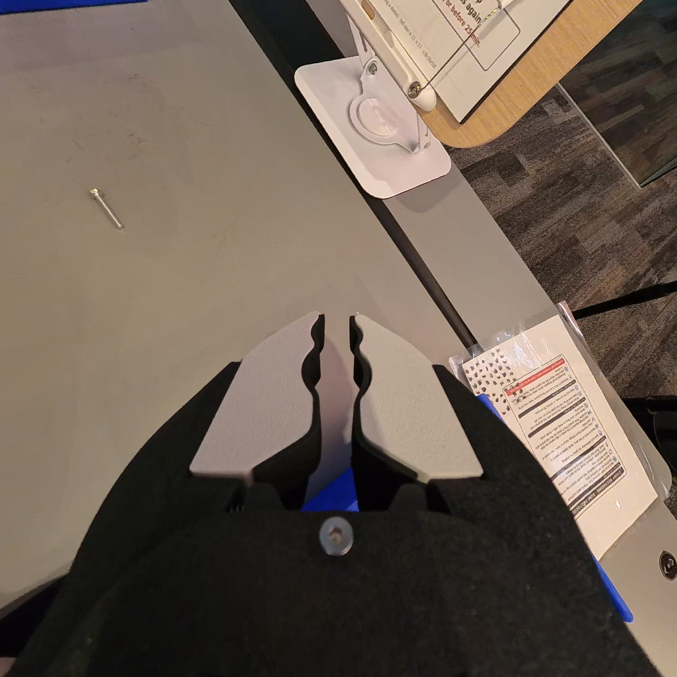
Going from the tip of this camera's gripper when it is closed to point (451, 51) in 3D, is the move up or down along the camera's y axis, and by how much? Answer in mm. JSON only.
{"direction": "up", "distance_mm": 227}

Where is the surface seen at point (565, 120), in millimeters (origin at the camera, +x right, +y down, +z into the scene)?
(1459, -1407, 1829)

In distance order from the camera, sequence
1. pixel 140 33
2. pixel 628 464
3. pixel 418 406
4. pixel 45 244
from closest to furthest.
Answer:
1. pixel 418 406
2. pixel 45 244
3. pixel 140 33
4. pixel 628 464

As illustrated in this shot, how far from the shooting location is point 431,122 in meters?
0.270

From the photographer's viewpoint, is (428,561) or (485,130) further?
(485,130)

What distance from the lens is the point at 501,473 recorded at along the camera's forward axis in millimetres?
63

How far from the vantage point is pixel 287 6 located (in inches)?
16.74

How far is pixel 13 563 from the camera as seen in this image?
218mm

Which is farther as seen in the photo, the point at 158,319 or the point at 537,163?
the point at 537,163

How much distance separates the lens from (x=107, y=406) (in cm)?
25.6

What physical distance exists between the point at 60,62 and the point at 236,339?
368mm

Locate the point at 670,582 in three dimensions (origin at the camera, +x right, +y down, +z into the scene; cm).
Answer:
(46.3, 34.1, 39.6)

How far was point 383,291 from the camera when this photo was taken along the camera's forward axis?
1.172 ft

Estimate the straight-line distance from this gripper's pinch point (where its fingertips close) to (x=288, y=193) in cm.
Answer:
27.9

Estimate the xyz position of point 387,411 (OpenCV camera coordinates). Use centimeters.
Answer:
(1.3, 2.0, 7.7)

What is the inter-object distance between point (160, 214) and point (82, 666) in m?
0.361

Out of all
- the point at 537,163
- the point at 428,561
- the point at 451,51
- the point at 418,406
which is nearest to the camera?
the point at 428,561

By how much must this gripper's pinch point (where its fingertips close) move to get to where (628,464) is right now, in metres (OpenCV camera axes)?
(0.400, 0.184, 0.248)

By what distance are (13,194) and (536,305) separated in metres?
0.631

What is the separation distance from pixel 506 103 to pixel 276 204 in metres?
0.243

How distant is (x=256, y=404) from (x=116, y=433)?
257 millimetres

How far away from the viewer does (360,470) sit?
0.244 feet

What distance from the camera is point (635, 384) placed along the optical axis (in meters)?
1.426

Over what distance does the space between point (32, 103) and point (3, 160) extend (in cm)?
7.5

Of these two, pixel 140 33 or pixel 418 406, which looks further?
pixel 140 33

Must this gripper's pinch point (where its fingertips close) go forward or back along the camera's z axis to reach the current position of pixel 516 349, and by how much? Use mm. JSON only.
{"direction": "forward", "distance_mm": 246}

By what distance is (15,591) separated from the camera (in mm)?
215
